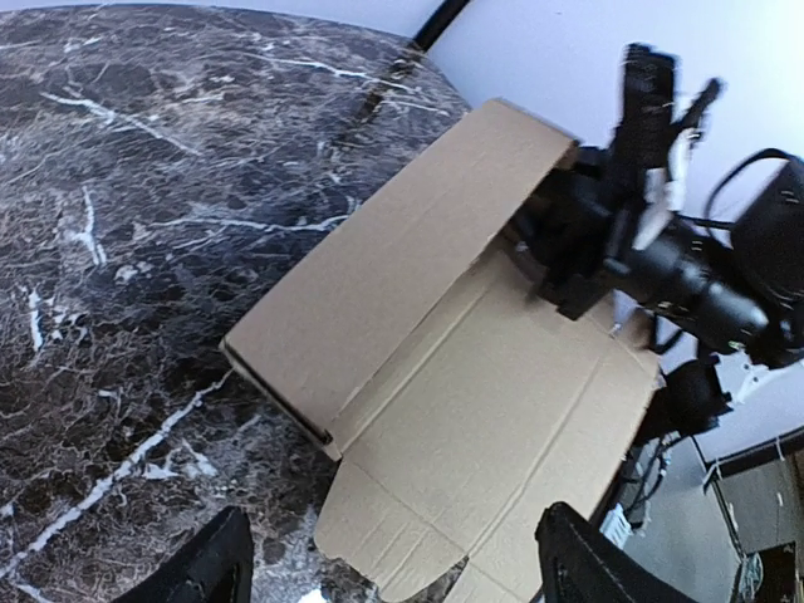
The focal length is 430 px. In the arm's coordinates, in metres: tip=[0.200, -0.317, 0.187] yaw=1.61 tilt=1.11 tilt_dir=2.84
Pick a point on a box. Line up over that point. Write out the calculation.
Box: at (470, 408)
Going straight down, the gripper lands at: (232, 538)
Error right in the image ≈ 0.102 m
Error up in the image ≈ 0.075 m
Image right, in the arm's axes = (cos(yaw), sin(yaw)) = (cos(1.61), sin(1.61)) = (-0.039, 0.999)
Image up, in the arm's axes = (-sin(yaw), cos(yaw)) = (-0.999, -0.039)
Move = error right × image right + error up × image up = 0.102 × (-0.039, 0.999) + 0.075 × (-0.999, -0.039) = (-0.079, 0.099) m
New position = tip + move = (0.200, -0.317) + (-0.079, 0.099) = (0.121, -0.218) m
Distance to move = √((-0.079)² + 0.099²) = 0.127 m
Lined up already (within 0.02 m)? 0.127 ≥ 0.02, so no
